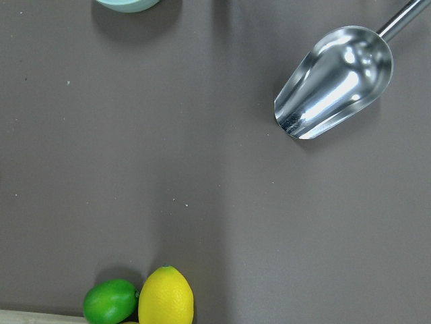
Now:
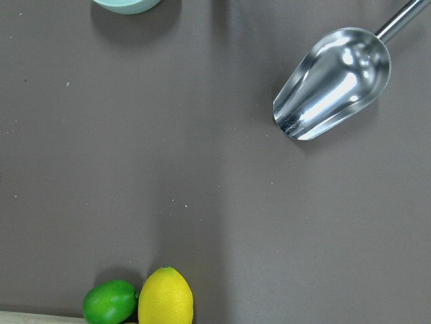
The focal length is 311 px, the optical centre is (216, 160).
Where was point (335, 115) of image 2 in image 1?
[337, 114]
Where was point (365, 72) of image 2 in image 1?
[367, 71]
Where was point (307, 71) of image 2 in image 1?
[308, 70]
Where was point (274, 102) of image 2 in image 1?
[275, 101]
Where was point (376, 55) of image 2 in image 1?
[378, 53]
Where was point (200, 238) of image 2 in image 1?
[200, 237]
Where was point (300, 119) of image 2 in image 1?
[301, 118]
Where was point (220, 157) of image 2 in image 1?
[221, 156]
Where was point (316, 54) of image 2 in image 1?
[317, 52]
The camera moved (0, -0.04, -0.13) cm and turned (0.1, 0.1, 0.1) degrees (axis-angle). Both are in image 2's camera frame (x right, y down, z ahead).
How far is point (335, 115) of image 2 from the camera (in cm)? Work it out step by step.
In image 1: (337, 114)
Lens distortion: small
Corrected for the turn = (337, 114) rotated by (-0.1, -0.1, -0.1) degrees = (336, 114)
Disparity in x = 336 - 335 = 1 px, too small to triangulate
Depth: about 38.5 cm
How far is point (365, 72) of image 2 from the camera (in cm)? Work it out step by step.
In image 1: (367, 71)
Lens distortion: small
Corrected for the turn = (367, 71) rotated by (-0.1, -0.1, -0.1) degrees = (366, 71)
Disparity in x = 366 - 365 = 1 px, too small to triangulate
Depth: about 37.8 cm
